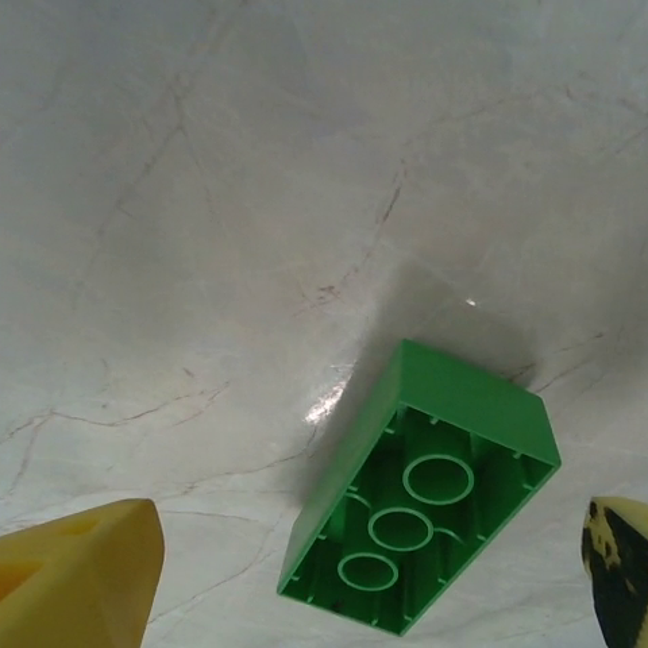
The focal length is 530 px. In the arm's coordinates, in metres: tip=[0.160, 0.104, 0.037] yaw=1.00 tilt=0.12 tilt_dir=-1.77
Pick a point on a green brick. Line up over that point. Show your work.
Green brick: at (447, 448)
Where the gripper would land: (378, 464)
Gap right in the image ≈ 0.014 m
Gap up in the image ≈ 0.010 m
Image right, in the arm's axes = (cos(yaw), sin(yaw)) = (cos(1.00), sin(1.00)) = (0.540, 0.841)
Image up, in the arm's axes = (-sin(yaw), cos(yaw)) = (-0.841, 0.540)
Move = gap right × image right + gap up × image up = 0.014 × (0.540, 0.841) + 0.010 × (-0.841, 0.540) = (-0.001, 0.017) m
Goal = tip + move = (0.160, 0.104) + (-0.001, 0.017) = (0.159, 0.121) m
Distance to move = √((-0.001)² + 0.017²) = 0.017 m
Already lined up (within 0.02 m)? 0.017 < 0.02, so yes
